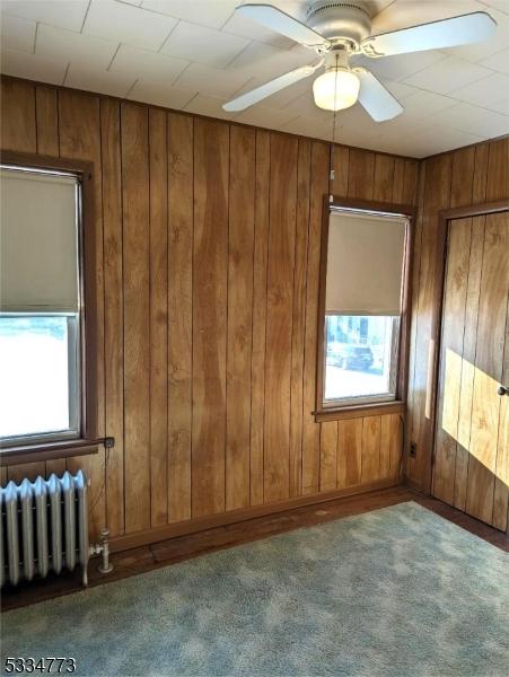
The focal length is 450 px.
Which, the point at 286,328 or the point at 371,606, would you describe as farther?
the point at 286,328

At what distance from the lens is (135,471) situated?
2.70m

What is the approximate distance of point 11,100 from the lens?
7.34ft

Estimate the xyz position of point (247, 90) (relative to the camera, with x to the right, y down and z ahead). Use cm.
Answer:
(-4, -130, 235)

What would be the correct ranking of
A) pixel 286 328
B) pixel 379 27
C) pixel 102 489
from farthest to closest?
1. pixel 286 328
2. pixel 102 489
3. pixel 379 27

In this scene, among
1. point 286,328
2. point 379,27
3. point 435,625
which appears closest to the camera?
point 379,27

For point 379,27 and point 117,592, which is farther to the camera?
point 117,592

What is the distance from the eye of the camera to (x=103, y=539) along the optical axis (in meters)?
2.48

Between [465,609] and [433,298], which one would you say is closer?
[465,609]

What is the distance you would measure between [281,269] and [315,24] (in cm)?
157

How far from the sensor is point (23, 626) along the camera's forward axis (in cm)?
204

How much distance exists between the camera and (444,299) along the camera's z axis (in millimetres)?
3379

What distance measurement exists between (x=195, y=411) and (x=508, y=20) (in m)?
2.42

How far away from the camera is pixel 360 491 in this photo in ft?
11.6

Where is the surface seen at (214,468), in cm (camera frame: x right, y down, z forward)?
(-26, 86, 294)

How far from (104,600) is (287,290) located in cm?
209

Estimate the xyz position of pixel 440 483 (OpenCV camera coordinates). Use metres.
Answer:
(1.43, 1.11, 3.43)

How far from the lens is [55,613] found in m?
2.13

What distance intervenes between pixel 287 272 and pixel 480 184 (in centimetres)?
147

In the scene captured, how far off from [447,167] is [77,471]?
3260 mm

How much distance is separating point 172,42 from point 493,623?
3.00 meters

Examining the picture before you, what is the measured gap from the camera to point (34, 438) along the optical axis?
2.45 m

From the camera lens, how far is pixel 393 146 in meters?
3.18
